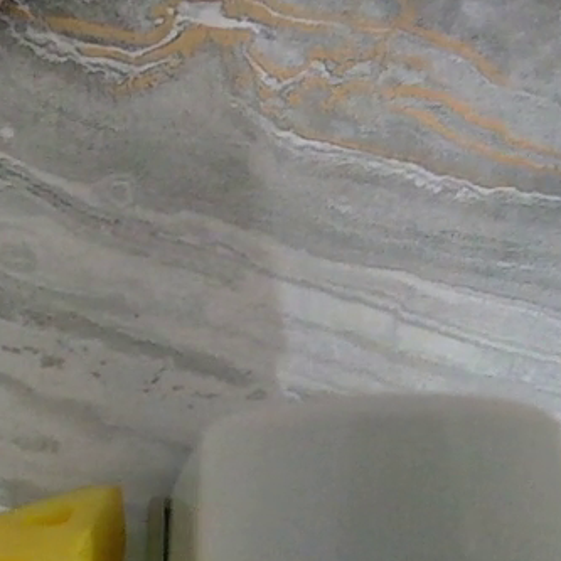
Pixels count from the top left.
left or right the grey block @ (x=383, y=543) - Right
